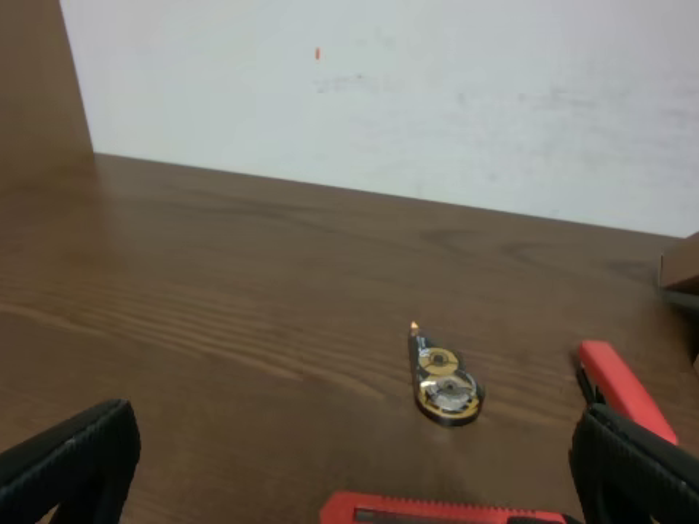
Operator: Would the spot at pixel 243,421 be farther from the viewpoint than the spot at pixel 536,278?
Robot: no
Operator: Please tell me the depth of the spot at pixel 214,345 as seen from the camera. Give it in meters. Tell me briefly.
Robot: From where the picture was taken, the spot at pixel 214,345 is about 0.364 m away.
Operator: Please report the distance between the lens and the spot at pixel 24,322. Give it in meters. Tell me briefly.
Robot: The z-distance from the camera to the spot at pixel 24,322 is 0.377 m.
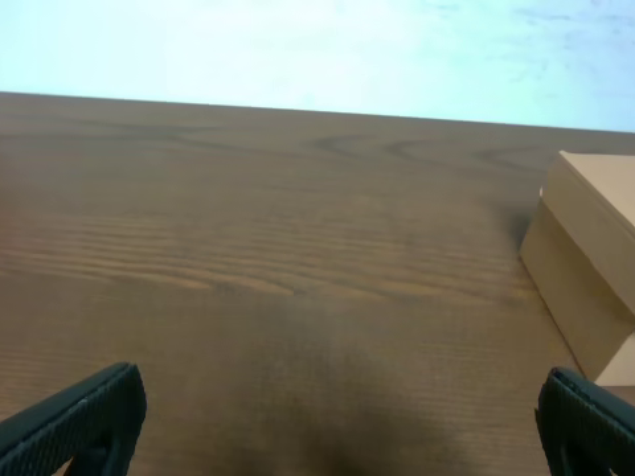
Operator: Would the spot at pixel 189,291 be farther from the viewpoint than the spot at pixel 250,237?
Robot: no
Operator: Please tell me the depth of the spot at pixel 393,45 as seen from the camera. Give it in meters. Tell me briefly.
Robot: From where the picture was taken, the spot at pixel 393,45 is about 0.537 m away.
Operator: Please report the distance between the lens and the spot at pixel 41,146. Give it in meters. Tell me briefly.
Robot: The z-distance from the camera to the spot at pixel 41,146 is 0.502 m.
